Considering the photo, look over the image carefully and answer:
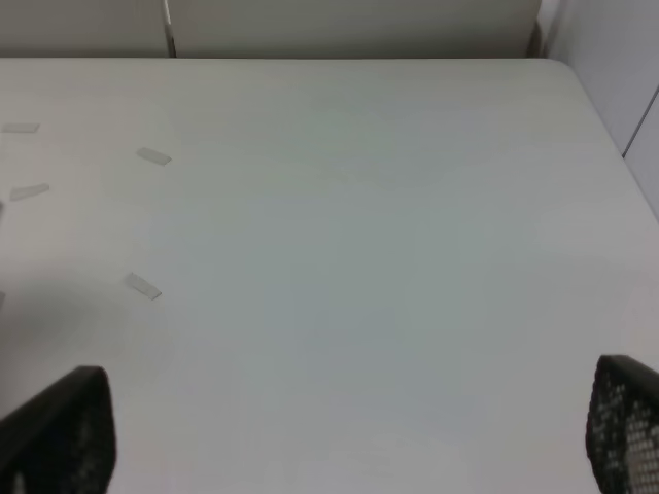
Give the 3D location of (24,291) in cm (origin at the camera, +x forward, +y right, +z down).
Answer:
(45.3, -22.0, 3.1)

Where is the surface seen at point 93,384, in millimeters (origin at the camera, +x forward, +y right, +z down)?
(117, -44, 25)

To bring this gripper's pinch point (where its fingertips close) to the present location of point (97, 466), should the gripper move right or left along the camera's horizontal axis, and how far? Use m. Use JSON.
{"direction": "left", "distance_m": 0.047}

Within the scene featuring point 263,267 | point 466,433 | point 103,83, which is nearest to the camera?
point 466,433

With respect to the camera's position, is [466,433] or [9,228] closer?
[466,433]

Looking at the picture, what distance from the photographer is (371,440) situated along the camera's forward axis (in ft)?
1.24

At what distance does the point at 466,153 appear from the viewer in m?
0.58

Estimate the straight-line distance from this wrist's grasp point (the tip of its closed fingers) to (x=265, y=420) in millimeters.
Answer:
280

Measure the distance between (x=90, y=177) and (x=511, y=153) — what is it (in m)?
0.38

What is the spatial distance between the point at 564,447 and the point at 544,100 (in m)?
0.39

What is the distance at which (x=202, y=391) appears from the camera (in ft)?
1.31

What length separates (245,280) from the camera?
1.531 feet

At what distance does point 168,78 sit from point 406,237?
32.1 cm

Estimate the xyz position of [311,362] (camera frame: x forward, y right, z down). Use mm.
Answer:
(416, -13, 76)

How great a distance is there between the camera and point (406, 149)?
585 mm

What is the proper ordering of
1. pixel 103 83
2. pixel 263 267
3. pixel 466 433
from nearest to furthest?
1. pixel 466 433
2. pixel 263 267
3. pixel 103 83

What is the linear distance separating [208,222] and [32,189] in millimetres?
154

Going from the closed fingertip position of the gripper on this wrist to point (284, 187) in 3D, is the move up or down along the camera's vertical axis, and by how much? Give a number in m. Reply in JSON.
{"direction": "up", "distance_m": 0.082}

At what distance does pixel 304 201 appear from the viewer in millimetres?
531

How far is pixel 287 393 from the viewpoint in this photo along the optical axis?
0.40 metres

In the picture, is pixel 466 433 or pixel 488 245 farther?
pixel 488 245

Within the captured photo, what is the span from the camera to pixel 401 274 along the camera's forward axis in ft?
1.56

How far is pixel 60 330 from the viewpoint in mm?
431

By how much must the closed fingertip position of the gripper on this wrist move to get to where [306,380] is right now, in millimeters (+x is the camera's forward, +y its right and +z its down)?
(287, -19, 56)

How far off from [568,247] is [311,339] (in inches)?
8.79

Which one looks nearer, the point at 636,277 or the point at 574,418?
the point at 574,418

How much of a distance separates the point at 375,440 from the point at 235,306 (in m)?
0.14
